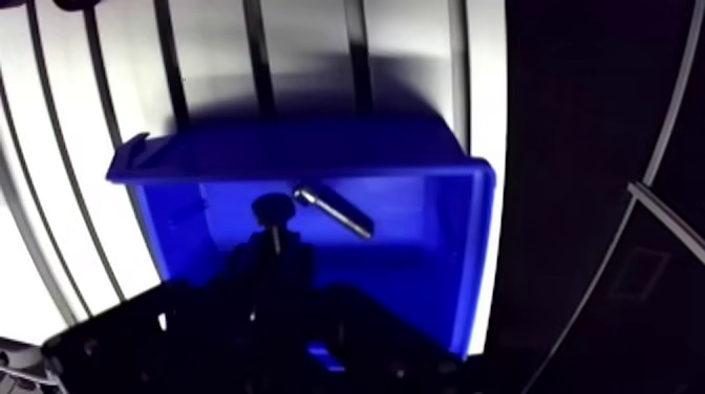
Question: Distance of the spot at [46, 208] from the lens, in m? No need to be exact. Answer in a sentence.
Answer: Along the camera's viewing axis, the spot at [46, 208] is 0.24 m out.

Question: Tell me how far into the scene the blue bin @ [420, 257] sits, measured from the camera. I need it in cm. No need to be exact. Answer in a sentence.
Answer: The blue bin @ [420, 257] lies at roughly 23 cm from the camera.

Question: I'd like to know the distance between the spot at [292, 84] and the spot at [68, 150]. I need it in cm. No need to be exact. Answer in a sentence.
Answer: The spot at [292, 84] and the spot at [68, 150] are 16 cm apart.

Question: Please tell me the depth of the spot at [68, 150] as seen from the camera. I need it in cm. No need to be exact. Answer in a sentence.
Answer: The spot at [68, 150] has a depth from the camera of 22 cm.

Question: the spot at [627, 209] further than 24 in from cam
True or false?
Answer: True.

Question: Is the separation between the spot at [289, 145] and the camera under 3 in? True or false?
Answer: False.

